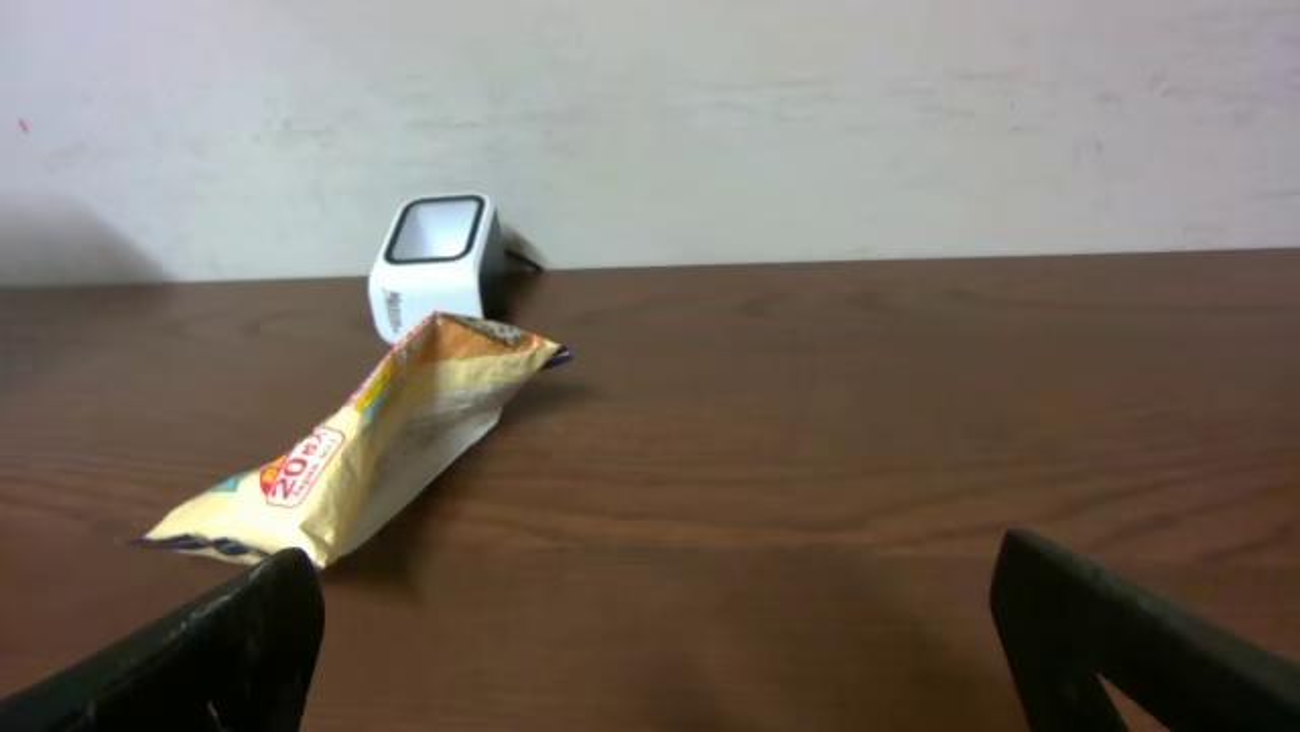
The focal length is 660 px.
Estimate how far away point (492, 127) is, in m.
0.575
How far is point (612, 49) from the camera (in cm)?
53.2
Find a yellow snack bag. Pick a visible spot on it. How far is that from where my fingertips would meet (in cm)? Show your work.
Where the fingertips would meet: pixel (642, 605), depth ≈ 9.5 cm
Yellow snack bag: pixel (317, 499), depth ≈ 27.8 cm
Ahead = object depth - fingertip depth = 27.8 - 9.5 = 18.3 cm
Right of the fingertips ≈ -13.8 cm
Down from the fingertips ≈ 2.3 cm
Total distance = √(ahead² + right² + down²) = √(18.3² + (-13.8)² + 2.3²) = 23.0 cm
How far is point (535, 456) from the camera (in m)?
0.392
